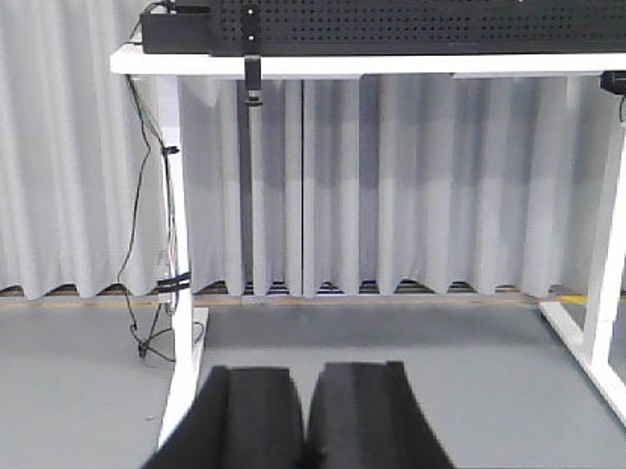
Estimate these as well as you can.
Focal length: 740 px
Which object has the greater depth, the spot at (516, 174) or the spot at (530, 388)? -> the spot at (516, 174)
Determine whether the spot at (27, 327) is positioned farther from the camera than the spot at (421, 64). -> yes
How far away from the viewer does the spot at (572, 216) sit (feet)? -> 7.4 feet
Depth estimate for the spot at (344, 137), please. Measure in feet. -> 6.9 feet
Depth to the spot at (412, 214), please. Measure in feet. -> 7.4 feet
In three-dimensional space, how far apart are the spot at (530, 388) and the spot at (421, 64) (feet)? -> 3.0 feet
